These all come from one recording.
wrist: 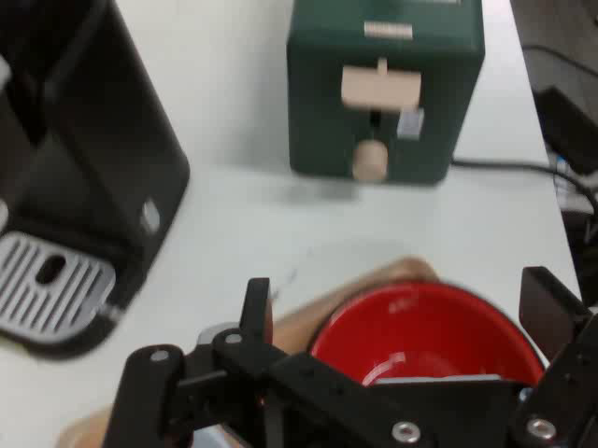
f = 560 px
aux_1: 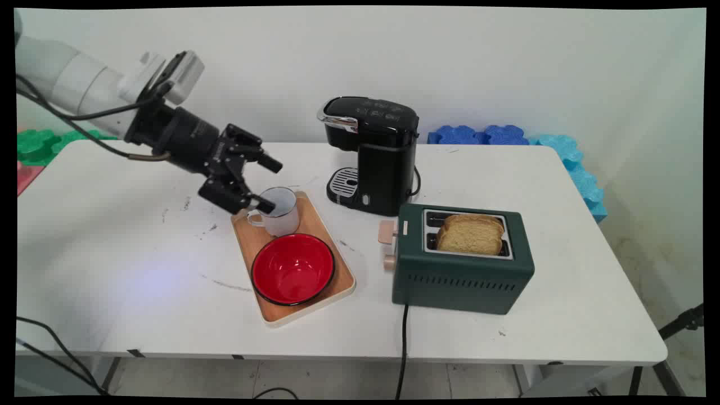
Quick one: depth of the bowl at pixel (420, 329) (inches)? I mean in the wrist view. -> 15.9 in
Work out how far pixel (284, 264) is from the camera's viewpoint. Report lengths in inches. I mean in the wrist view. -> 18.0 in
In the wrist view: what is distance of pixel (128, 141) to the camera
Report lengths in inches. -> 15.0 in
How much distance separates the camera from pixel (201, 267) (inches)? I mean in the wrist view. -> 18.1 in
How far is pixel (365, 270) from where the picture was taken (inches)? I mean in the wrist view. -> 17.9 in
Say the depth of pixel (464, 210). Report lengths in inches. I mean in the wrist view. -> 18.9 in
